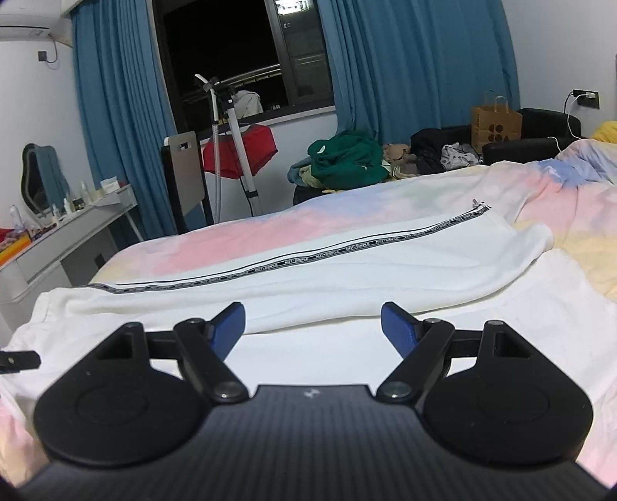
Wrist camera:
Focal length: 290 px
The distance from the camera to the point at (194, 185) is 50.8in.
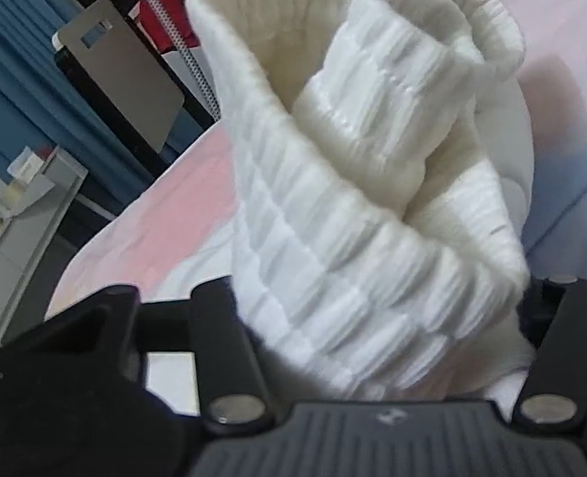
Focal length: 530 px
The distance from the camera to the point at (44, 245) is 64.7in.
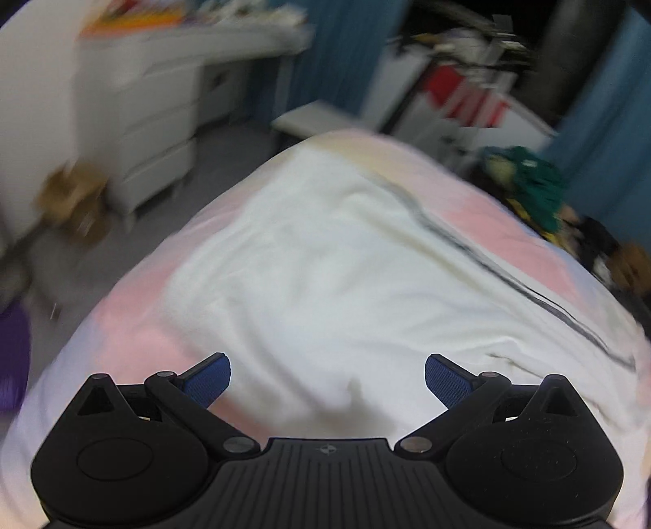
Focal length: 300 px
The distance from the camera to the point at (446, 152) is 47.8in.
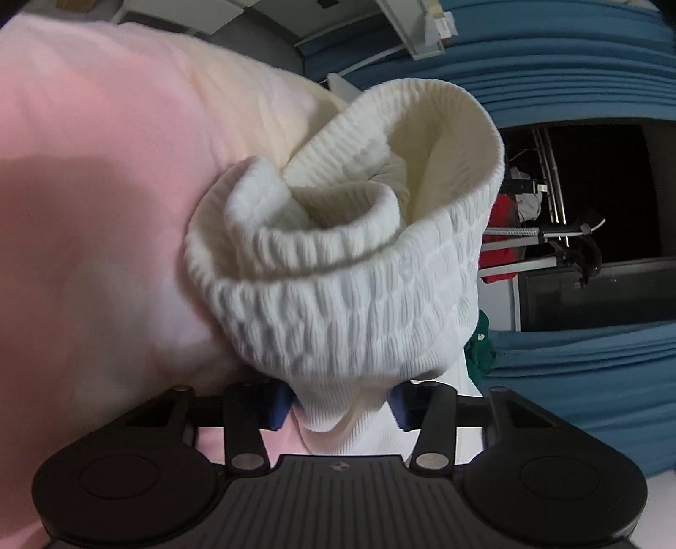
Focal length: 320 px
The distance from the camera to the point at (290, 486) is 2.2in.
